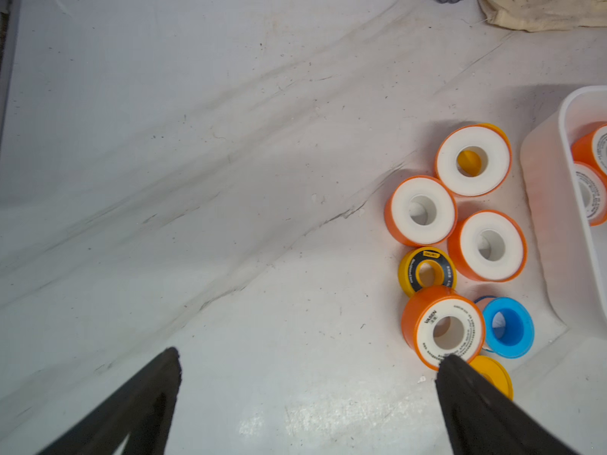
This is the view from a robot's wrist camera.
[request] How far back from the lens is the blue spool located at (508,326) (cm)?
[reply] 25.7 centimeters.
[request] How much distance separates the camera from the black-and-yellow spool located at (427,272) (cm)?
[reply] 26.7 centimeters.
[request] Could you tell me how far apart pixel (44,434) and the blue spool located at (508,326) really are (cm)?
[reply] 46.2 centimeters.
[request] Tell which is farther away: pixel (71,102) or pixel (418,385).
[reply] Pixel (71,102).
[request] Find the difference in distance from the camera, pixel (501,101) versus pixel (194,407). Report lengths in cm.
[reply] 5.7 centimeters.
